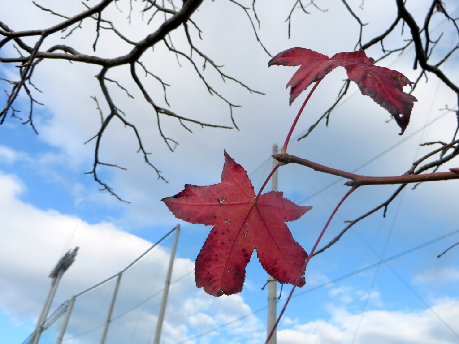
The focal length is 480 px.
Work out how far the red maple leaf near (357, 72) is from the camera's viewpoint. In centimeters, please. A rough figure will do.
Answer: 35 cm
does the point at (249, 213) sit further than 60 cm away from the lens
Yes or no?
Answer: no
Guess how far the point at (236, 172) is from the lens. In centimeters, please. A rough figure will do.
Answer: 39 cm
